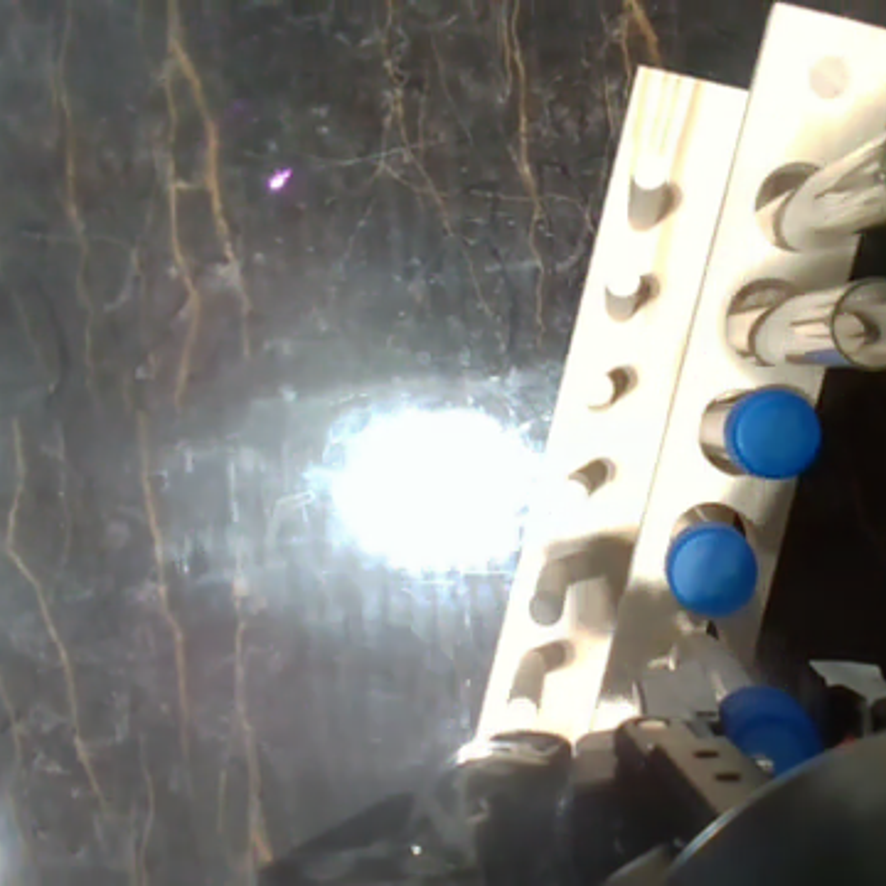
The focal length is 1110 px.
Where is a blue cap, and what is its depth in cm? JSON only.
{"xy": [771, 427], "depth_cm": 25.0}
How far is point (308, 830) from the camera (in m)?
0.366
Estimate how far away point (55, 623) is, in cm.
36.6
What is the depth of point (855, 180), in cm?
21.5
